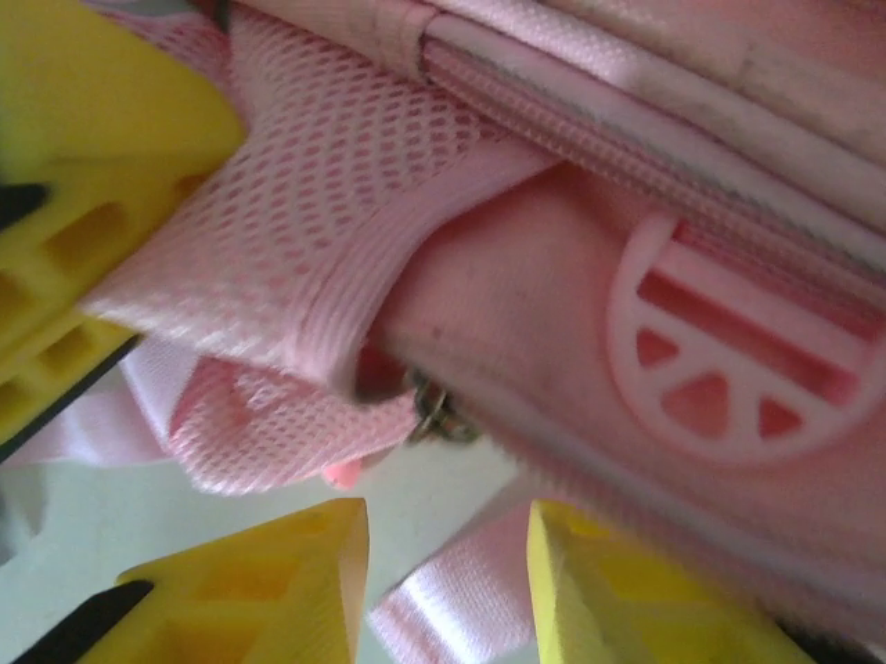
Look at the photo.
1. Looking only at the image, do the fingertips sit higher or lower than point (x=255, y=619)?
The fingertips are higher in the image.
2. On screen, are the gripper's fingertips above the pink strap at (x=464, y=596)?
Yes.
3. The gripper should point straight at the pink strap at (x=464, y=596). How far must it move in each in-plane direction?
About 0.5 cm right and 5.5 cm down.
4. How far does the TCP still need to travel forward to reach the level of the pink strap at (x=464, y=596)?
Approx. 2.8 cm.
